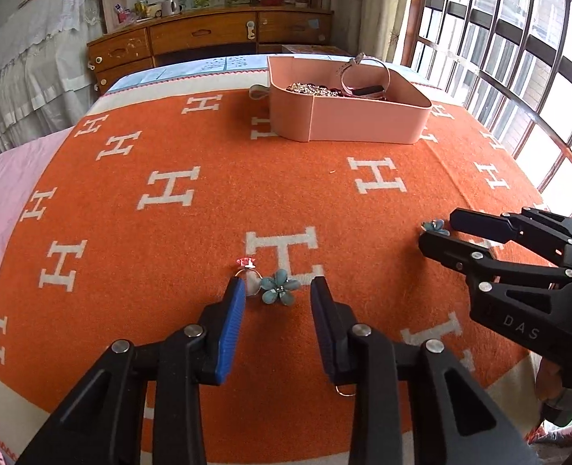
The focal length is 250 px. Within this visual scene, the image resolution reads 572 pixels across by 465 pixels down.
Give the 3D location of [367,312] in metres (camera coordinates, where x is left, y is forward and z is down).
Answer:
(-0.047, 0.134, 0.047)

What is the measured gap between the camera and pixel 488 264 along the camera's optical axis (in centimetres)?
9.5

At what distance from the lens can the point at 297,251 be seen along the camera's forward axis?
15.6cm

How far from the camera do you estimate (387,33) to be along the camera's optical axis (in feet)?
1.76

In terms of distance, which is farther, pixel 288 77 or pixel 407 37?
pixel 407 37

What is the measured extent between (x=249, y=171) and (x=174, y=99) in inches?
7.75

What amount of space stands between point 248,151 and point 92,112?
0.31 m

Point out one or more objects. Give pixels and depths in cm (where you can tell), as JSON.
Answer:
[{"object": "blue flower earring", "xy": [279, 286], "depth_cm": 13.8}, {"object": "orange blanket", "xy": [212, 212], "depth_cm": 17.0}, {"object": "red-stone ring", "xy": [246, 270]}]

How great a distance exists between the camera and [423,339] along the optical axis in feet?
0.40

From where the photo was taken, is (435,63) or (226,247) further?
(435,63)

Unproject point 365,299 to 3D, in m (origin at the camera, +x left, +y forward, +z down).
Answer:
(-0.047, 0.139, 0.040)

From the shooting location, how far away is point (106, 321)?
119 mm

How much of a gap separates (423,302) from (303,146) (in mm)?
165

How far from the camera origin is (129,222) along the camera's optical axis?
0.529 feet

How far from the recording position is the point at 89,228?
6.12 inches

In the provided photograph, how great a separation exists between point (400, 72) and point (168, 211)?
20.67 inches

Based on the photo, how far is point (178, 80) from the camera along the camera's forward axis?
32.0 centimetres
